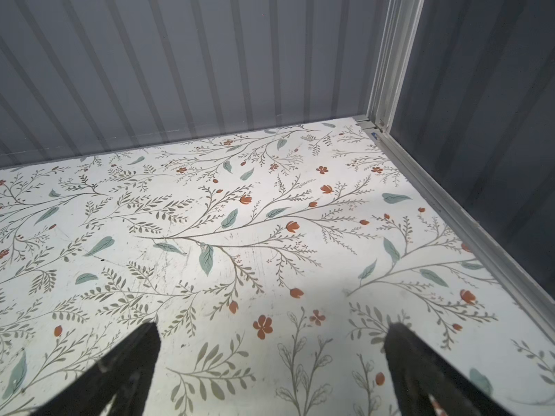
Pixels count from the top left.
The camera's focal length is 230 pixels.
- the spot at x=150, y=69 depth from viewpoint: 37 centimetres
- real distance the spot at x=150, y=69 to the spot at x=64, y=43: 12 centimetres
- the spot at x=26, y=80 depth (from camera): 35 centimetres
